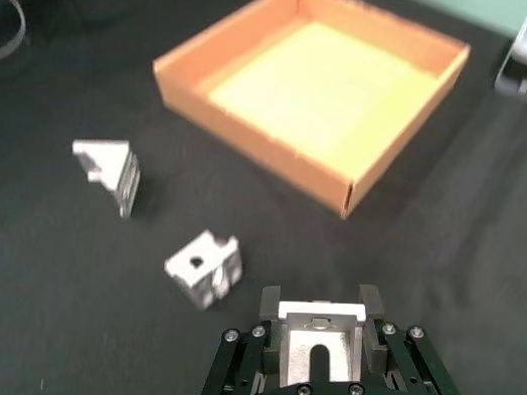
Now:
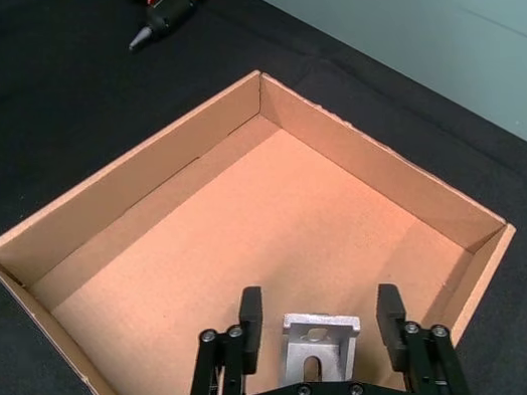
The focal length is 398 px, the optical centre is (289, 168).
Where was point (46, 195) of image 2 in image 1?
hidden
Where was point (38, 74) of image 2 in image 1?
[140, 1]
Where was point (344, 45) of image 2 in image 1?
out of view
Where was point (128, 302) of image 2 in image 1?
[232, 108]
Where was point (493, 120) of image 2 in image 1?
hidden
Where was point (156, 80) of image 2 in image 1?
[221, 1]
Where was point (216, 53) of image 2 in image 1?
out of view
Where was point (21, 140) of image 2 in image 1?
[142, 36]
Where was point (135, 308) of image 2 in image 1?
[237, 111]
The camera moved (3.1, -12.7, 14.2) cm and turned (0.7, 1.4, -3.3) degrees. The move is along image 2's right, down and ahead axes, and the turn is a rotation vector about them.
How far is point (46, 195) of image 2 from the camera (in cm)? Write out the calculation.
Match in image 1: hidden, so can't triangulate
Depth by eye ≈ 25.7 cm
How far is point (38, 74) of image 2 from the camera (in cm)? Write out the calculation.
Match in image 1: (140, 1)
Lens distortion: small
With the camera's turn undone = (140, 1) rotated by (-0.7, -1.4, 3.3) degrees = (139, -3)
Shift in x = 139 − 38 = 101 px
Pixels from centre = 139 − 289 = -150 px
Depth = (focal length × move right − pixels from centre × move ahead) / shift = (398 × 3.1 − (-150) × 14.2) / 101 = (1233.8 − (-2130)) / 101 = 3363.8 / 101 = 33.3 cm
